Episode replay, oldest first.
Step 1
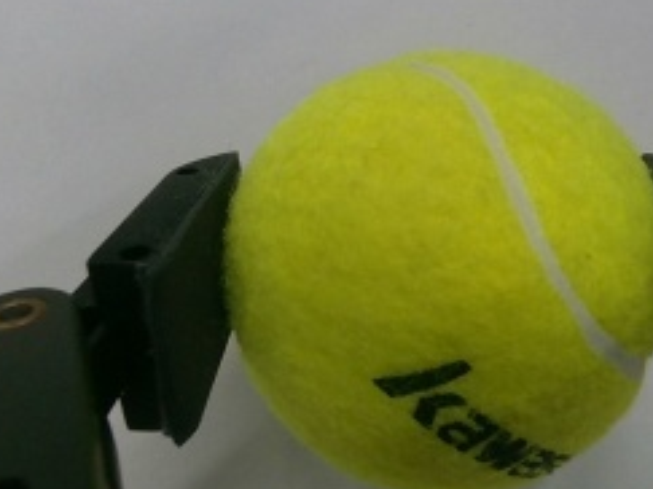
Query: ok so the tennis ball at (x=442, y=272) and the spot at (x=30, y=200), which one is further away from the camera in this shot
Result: spot at (x=30, y=200)
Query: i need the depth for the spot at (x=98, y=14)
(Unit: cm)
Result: 16.7
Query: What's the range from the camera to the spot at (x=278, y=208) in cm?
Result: 8.4
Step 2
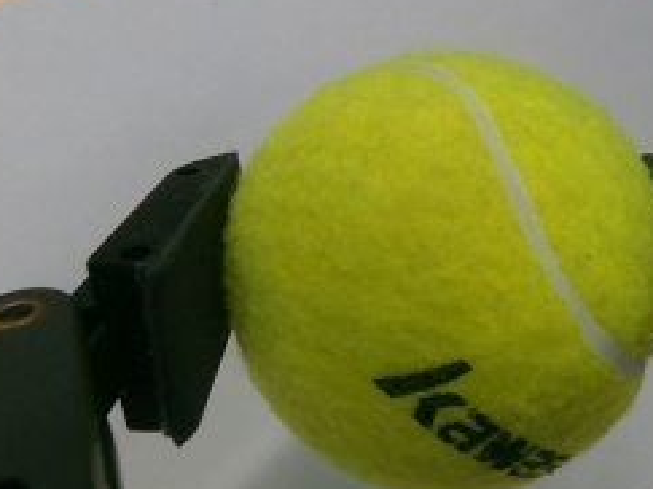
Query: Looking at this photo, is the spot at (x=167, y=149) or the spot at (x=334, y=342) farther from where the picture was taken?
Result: spot at (x=167, y=149)
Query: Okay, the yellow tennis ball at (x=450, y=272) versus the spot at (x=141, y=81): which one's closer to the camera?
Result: yellow tennis ball at (x=450, y=272)
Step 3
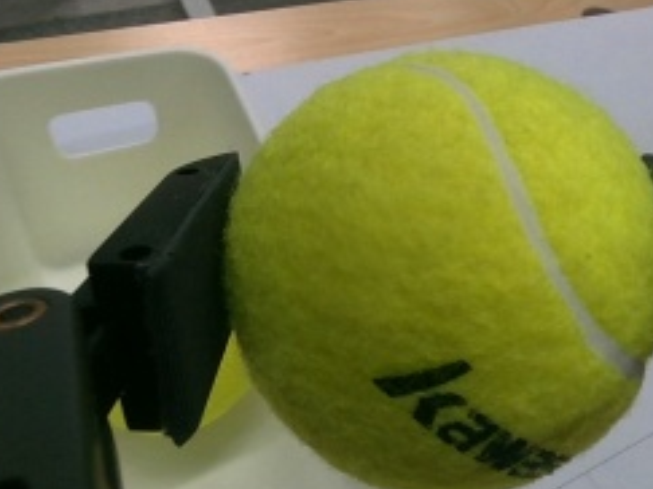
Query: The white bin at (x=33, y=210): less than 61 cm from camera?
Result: yes
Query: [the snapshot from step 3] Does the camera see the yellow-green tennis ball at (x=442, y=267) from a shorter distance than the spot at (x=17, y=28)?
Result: yes
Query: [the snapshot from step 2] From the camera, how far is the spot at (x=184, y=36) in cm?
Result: 25.1
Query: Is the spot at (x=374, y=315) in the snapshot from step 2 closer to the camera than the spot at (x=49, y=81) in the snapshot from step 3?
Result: yes
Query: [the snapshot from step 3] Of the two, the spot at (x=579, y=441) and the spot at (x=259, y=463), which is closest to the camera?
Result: spot at (x=579, y=441)
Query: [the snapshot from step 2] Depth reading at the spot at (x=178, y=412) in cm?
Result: 8.5
